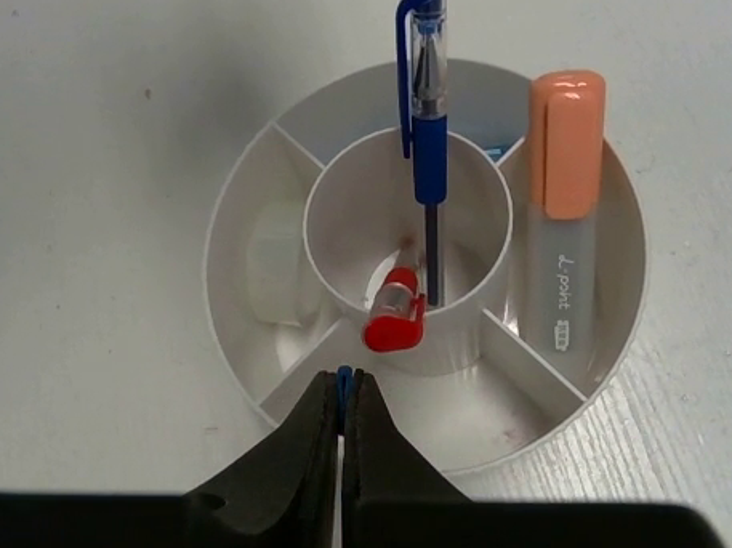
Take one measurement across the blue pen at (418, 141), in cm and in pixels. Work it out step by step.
Actual span ≈ 1.3 cm
Opposite edges: (403, 142), (446, 141)
Span in the image = √((446 − 403)² + (142 − 141)²) = 43 px
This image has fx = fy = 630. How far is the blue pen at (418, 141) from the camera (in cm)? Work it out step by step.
Distance from the camera = focal length × actual span / span in the image = 630 × 1.3 / 43 = 19.0 cm
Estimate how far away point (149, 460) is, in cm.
30.5
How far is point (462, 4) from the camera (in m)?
0.342
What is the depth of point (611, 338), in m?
0.207
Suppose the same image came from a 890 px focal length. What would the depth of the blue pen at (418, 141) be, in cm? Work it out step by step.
Distance from the camera = focal length × actual span / span in the image = 890 × 1.3 / 43 = 26.9 cm
